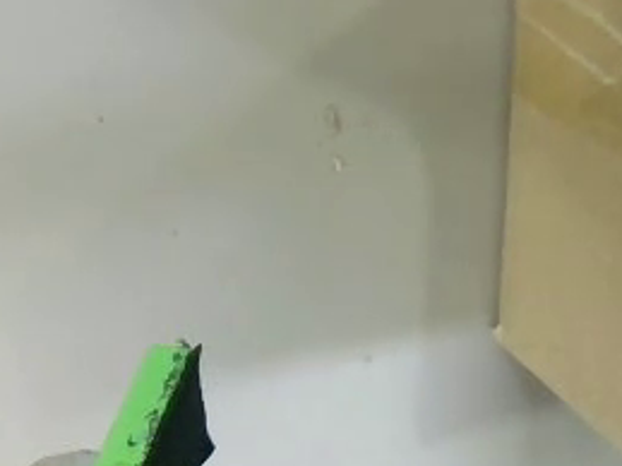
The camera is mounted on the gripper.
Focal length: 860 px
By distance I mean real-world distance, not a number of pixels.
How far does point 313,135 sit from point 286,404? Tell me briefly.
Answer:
As the crow flies, point 286,404 to point 313,135 is 9.6 cm.
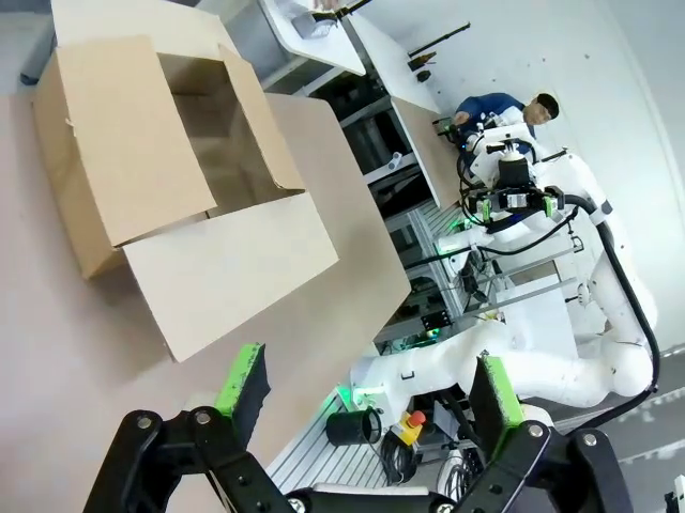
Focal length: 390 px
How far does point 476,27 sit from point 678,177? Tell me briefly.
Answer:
As the crow flies, point 678,177 to point 476,27 is 209.6 cm.
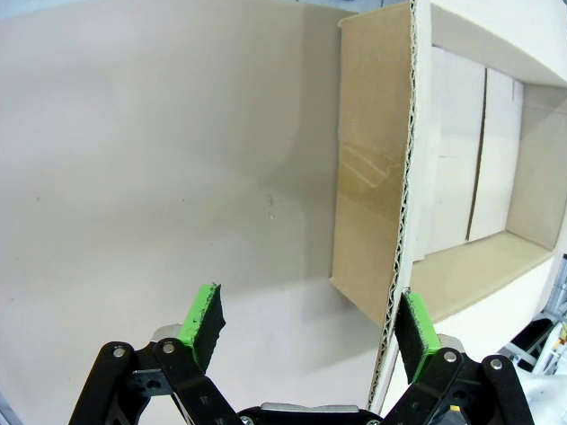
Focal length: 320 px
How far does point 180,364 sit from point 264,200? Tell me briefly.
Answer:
As the crow flies, point 264,200 to point 180,364 is 20.0 cm.
